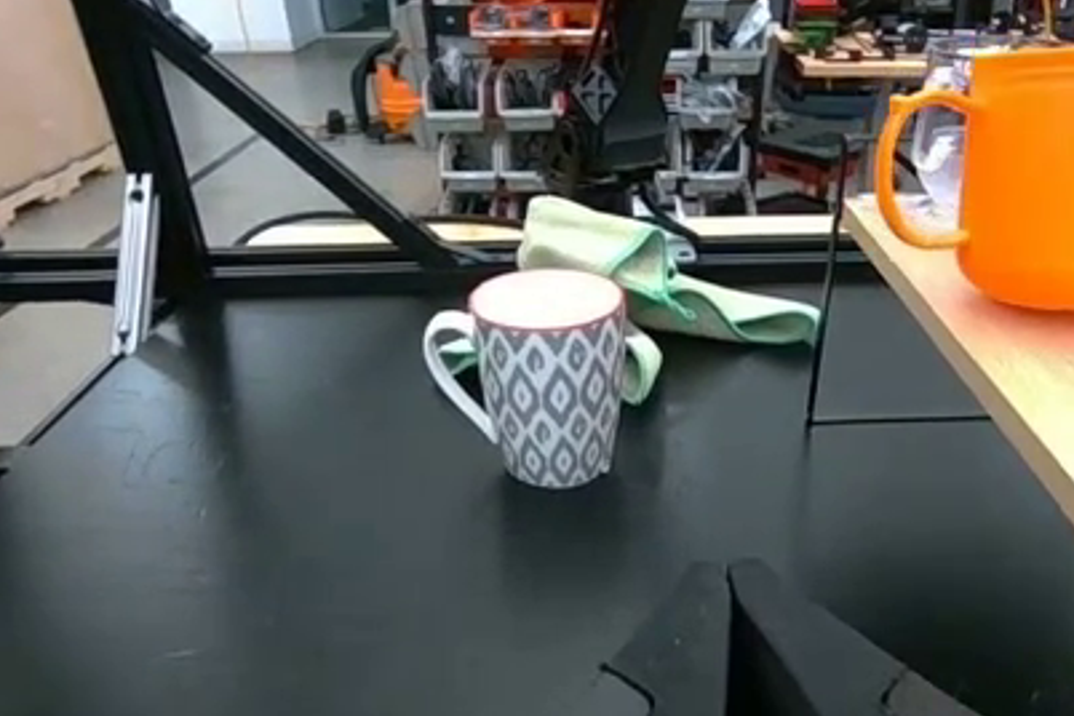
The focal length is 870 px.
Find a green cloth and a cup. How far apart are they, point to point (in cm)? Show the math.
Green cloth: pixel (589, 241), depth ≈ 62.1 cm
Cup: pixel (546, 321), depth ≈ 44.3 cm
Offset in the image plane ≈ 8.5 cm
Depth offset = 62.1 − 44.3 = 17.8 cm
Distance = √(offset in the image plane² + depth offset²) = √(8.5² + 17.8²) = 19.7 cm
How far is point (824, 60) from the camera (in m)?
2.42
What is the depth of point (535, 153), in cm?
240.7
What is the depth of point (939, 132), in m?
0.41
